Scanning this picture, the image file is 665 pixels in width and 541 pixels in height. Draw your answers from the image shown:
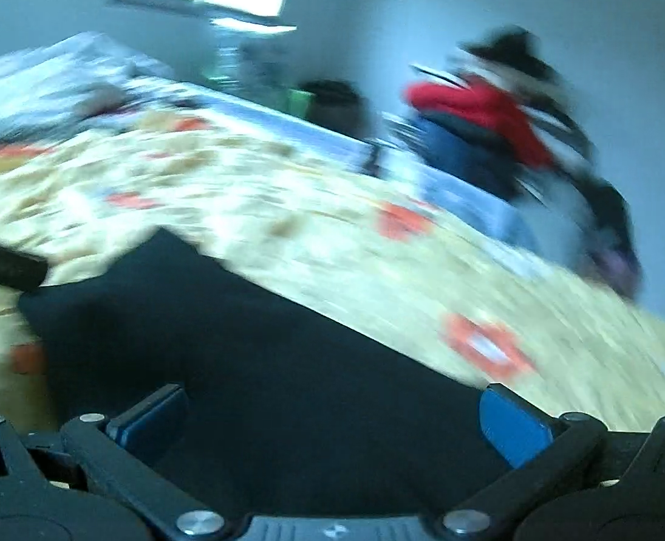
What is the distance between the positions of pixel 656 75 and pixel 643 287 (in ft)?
3.90

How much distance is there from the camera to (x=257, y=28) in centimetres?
223.5

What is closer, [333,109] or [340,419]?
[340,419]

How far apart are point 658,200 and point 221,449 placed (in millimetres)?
2559

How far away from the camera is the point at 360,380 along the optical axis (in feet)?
1.02

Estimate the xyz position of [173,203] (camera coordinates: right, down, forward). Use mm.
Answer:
(-192, -81, 524)

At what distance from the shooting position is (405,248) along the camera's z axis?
0.59 m

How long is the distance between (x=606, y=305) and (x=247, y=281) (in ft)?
1.80

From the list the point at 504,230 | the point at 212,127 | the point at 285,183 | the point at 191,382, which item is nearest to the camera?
the point at 191,382

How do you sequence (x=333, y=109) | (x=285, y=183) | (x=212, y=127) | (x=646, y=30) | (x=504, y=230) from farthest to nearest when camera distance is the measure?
(x=333, y=109), (x=646, y=30), (x=504, y=230), (x=212, y=127), (x=285, y=183)

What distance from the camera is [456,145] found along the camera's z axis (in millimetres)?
1837

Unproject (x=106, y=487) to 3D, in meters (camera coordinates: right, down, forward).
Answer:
(-0.039, 0.037, 0.064)

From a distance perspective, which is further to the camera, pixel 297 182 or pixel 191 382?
pixel 297 182

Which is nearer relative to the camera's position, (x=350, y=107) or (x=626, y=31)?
(x=626, y=31)

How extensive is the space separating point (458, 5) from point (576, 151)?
125.0 centimetres

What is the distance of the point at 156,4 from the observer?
1.95 metres

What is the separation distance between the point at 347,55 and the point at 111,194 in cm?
288.0

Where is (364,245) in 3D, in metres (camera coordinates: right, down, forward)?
(0.039, -0.032, 0.567)

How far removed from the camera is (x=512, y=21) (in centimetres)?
224.9

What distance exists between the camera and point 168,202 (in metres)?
0.53

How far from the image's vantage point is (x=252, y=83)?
2279mm

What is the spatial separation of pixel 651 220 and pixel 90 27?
3042mm

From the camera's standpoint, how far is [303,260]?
0.48 m
